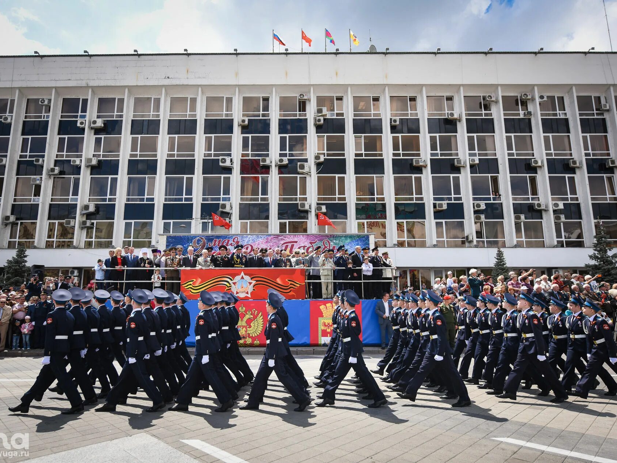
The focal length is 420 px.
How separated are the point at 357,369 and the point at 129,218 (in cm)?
2815

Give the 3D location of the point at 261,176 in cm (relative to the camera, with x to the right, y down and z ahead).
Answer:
(-363, -419, 3237)

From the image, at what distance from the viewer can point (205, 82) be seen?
33.1 meters

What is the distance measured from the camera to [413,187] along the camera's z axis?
32026mm

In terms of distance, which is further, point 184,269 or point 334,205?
point 334,205

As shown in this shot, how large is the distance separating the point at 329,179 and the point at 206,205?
948 centimetres

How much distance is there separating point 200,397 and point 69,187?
2921cm

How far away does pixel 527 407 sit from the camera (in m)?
7.75

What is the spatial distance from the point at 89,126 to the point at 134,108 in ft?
12.0

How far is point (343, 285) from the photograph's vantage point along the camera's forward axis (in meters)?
16.0

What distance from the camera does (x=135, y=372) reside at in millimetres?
7626

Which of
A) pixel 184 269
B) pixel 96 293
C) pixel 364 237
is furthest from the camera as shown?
pixel 364 237

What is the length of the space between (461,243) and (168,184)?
2257cm

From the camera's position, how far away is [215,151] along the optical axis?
108ft

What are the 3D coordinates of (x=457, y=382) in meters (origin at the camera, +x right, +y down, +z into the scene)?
(2.85, 2.89, 7.96)

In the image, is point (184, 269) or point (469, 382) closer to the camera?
point (469, 382)

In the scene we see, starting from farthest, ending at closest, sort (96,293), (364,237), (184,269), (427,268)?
(427,268) > (364,237) > (184,269) > (96,293)

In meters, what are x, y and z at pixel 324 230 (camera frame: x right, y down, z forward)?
(1.25, -0.04, 31.70)

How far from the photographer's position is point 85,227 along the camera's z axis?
31558 millimetres

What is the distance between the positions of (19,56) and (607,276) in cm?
4522

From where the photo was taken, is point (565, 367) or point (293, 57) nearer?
point (565, 367)

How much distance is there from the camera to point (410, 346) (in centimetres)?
972

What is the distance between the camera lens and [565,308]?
9856mm
